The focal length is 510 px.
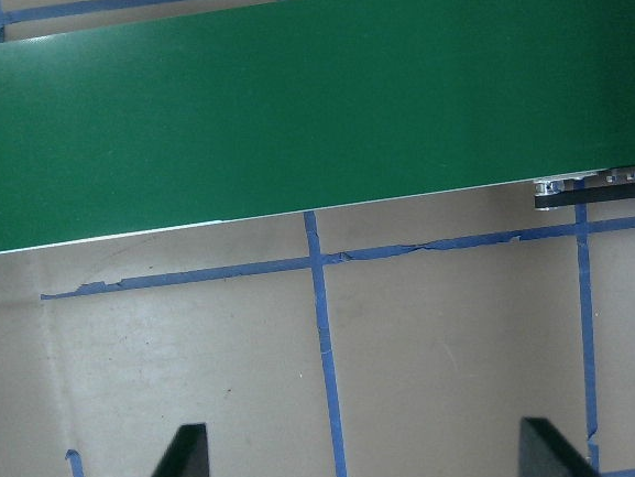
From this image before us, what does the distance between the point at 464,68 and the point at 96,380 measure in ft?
1.351

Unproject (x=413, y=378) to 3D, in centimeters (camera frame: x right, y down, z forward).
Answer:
(8.8, 12.8, 46.7)

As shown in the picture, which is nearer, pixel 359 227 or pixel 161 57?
pixel 161 57

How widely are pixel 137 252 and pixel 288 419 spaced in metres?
0.205

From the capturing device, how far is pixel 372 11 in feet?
1.195

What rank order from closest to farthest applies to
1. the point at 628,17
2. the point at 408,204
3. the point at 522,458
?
the point at 522,458, the point at 628,17, the point at 408,204

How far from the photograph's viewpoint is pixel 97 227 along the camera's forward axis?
37.8 centimetres

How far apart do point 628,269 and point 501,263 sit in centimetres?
11.5

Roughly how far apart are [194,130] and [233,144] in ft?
0.100

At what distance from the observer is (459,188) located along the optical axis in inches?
14.67

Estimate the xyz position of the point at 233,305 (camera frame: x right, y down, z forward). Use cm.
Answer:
(-7.5, 6.1, 46.1)

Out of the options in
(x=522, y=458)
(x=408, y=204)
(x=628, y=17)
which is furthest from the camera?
(x=408, y=204)

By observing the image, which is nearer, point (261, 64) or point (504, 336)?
point (261, 64)

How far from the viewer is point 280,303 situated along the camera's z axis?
1.510 feet

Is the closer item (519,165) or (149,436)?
(519,165)

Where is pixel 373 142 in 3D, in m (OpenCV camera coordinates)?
(0.041, -0.069, 0.372)

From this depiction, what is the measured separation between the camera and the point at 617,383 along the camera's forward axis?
46.7 centimetres

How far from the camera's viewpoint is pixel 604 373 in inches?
18.34

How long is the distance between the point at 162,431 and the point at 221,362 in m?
0.087

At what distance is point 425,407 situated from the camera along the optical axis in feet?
1.544

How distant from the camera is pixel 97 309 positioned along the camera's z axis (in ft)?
1.517

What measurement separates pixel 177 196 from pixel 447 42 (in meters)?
0.223

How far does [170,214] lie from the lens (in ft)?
1.237
